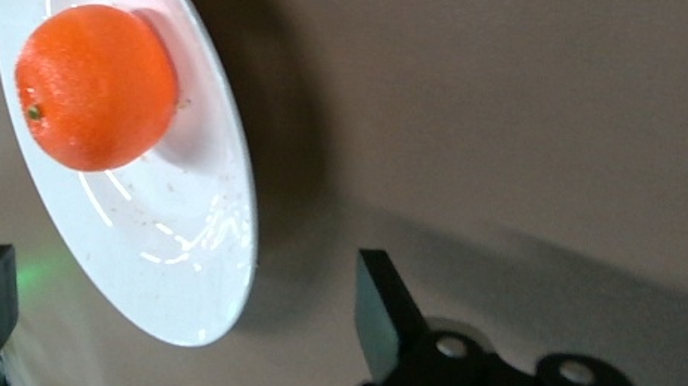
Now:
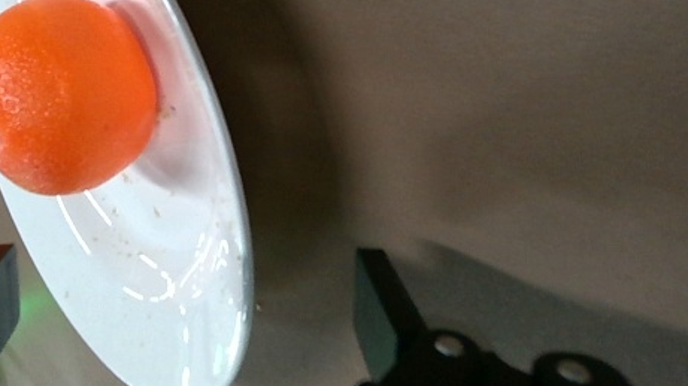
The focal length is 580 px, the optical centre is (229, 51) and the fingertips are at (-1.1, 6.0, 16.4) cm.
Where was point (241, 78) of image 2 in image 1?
[247, 77]
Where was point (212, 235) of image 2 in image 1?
[221, 207]
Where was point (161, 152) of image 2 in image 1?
[176, 137]
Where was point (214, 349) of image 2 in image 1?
[220, 300]
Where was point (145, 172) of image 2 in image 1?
[161, 153]
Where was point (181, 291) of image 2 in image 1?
[193, 253]
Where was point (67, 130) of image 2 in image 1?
[107, 119]
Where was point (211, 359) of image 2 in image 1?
[217, 308]
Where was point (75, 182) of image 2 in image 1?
[109, 161]
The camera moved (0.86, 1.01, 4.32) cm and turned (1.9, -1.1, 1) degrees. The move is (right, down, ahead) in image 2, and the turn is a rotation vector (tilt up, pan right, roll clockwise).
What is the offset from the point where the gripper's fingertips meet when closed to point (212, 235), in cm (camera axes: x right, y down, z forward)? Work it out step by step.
Match in image 1: (221, 207)
Lens distortion: small
Without the rotation = (221, 207) rotated by (-1.9, 1.1, -1) degrees = (235, 228)
Shift in x = 235 − 212 = 23 px
Pixels from centre = 235 − 229 = 6 px
Depth = (focal length × move right − pixels from centre × move ahead) / shift = (580 × 0.86 − 6 × 4.32) / 23 = (498.8 − 25.92) / 23 = 472.88 / 23 = 20.6 cm
Right of the camera = (x − centre x) × depth / focal length = (212 − 229) × 20.6 / 580 = -0.6 cm
Down from the camera = (y − centre y) × depth / focal length = (235 − 51) × 20.6 / 580 = 6.5 cm
Offset = (right, down, depth) − fingertips = (-0.6, 6.5, 20.6) − (-1.1, 6.0, 16.4) = (0.5, 0.5, 4.2) cm
Would the fingertips close on that exact spot? no
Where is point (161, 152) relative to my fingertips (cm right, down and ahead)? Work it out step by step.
Match in image 1: (176, 137)
Lens distortion: small
Without the rotation = (176, 137) rotated by (-1.9, 1.1, -1) degrees = (189, 157)
Shift in x = 189 − 161 = 28 px
Pixels from centre = 189 − 229 = -40 px
Depth = (focal length × move right − pixels from centre × move ahead) / shift = (580 × 0.86 − (-40) × 4.32) / 28 = (498.8 − (-172.8)) / 28 = 671.6 / 28 = 24.0 cm
Right of the camera = (x − centre x) × depth / focal length = (161 − 229) × 24.0 / 580 = -2.8 cm
Down from the camera = (y − centre y) × depth / focal length = (152 − 51) × 24.0 / 580 = 4.2 cm
Offset = (right, down, depth) − fingertips = (-2.8, 4.2, 24.0) − (-1.1, 6.0, 16.4) = (-1.7, -1.8, 7.6) cm
Would the fingertips close on that exact spot? no
